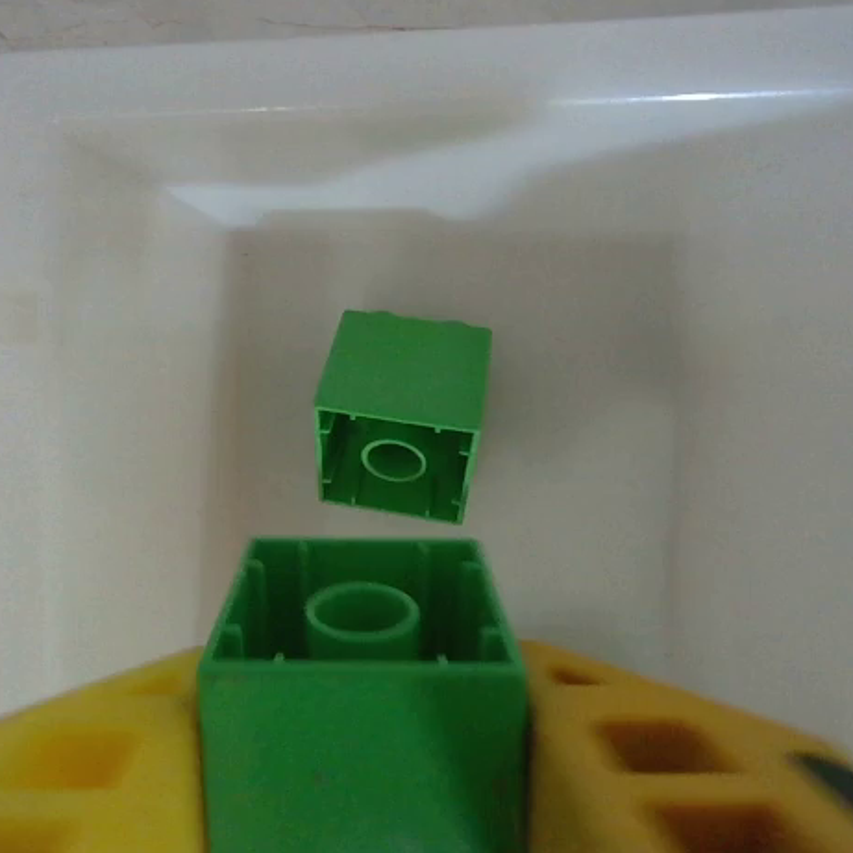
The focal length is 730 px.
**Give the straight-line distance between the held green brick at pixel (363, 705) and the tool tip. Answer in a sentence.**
Right now, the held green brick at pixel (363, 705) is 2.4cm from the gripper tips.

